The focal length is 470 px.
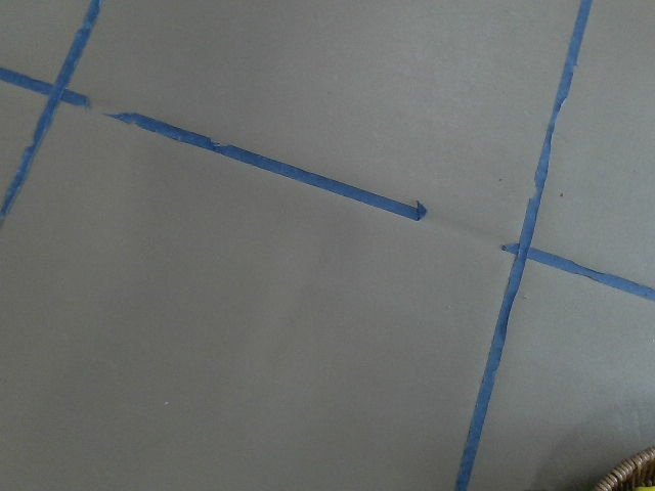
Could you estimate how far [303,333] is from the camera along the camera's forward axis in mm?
366

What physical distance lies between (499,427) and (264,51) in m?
0.357

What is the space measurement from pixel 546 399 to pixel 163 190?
34.5cm

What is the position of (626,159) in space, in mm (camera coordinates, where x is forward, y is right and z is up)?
(412, 260, 74)

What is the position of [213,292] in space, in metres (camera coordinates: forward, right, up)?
(0.363, -0.089, -0.037)

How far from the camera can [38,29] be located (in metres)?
0.376

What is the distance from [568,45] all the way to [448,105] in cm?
12.9

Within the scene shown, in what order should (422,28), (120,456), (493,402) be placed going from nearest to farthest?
(120,456) → (493,402) → (422,28)

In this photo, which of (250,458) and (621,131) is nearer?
(250,458)

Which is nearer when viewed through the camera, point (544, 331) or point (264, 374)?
point (264, 374)

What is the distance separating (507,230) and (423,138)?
0.340ft

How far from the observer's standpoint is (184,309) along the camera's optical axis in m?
0.359

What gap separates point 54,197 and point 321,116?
21.7 centimetres

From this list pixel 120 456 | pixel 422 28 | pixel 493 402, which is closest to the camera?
pixel 120 456

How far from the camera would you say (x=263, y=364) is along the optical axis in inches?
14.18

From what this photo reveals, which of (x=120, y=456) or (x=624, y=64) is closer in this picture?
(x=120, y=456)

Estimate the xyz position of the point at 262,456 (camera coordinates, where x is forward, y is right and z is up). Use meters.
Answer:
(0.351, -0.049, -0.158)

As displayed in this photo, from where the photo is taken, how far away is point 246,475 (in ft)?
1.143

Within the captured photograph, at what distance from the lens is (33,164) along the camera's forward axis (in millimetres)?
362

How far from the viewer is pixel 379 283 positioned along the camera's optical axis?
1.235 feet

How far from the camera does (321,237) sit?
14.84 inches

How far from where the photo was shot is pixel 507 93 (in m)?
0.409

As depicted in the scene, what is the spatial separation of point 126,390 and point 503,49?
0.416m
